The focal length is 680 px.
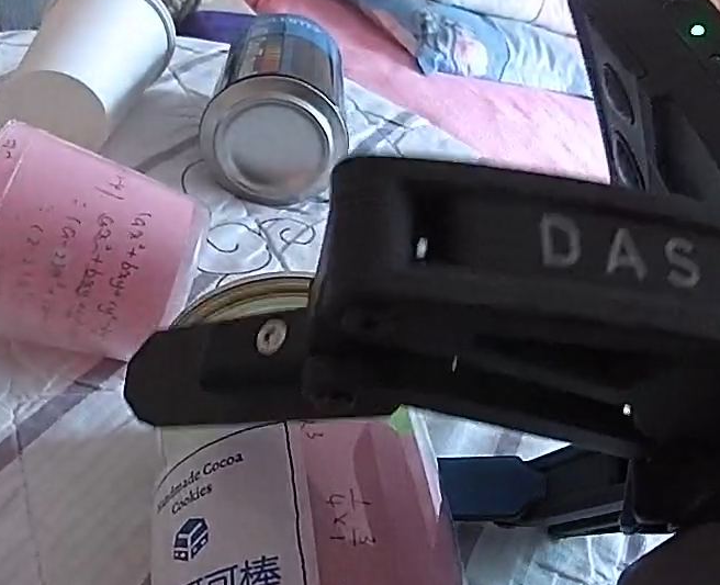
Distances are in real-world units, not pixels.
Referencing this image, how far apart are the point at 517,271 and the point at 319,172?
9.15 inches

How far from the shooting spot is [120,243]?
0.178 meters

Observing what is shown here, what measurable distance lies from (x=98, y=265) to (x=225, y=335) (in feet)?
0.278

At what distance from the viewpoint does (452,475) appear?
0.179m

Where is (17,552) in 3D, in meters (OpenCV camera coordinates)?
(-0.084, 0.064, 0.143)

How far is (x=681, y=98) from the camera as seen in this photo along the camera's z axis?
0.112 metres

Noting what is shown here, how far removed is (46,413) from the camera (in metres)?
0.180

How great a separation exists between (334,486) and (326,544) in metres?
0.012

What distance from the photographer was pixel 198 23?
0.944 meters

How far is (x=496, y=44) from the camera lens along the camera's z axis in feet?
3.672

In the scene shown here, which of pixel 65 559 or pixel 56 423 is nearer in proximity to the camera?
pixel 65 559

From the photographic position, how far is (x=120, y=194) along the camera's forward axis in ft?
0.599

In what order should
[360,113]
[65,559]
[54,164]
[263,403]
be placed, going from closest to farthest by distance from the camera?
[263,403] → [65,559] → [54,164] → [360,113]

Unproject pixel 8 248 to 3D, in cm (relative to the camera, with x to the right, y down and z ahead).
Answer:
(-9.4, -1.5, 16.7)

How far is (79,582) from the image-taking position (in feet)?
0.472

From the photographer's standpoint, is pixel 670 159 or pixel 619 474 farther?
pixel 619 474

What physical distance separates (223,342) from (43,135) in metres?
0.116
